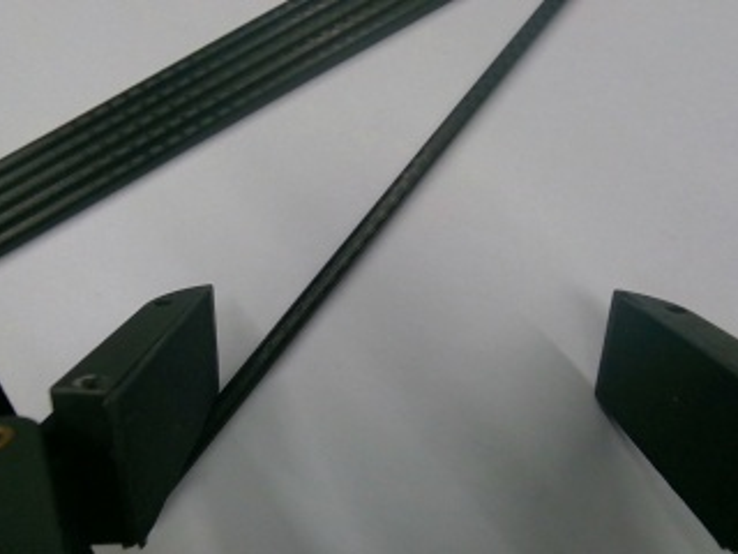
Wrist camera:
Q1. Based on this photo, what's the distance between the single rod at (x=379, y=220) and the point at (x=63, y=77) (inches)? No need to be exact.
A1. 4 inches.

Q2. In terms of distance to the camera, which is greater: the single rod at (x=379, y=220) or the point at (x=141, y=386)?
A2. The single rod at (x=379, y=220).

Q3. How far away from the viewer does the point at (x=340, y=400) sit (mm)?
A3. 106 millimetres.

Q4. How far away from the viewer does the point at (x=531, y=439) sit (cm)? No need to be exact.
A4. 9 centimetres.

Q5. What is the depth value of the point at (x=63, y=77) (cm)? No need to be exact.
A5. 14 centimetres.

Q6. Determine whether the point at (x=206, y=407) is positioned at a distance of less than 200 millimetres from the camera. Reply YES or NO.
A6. YES.

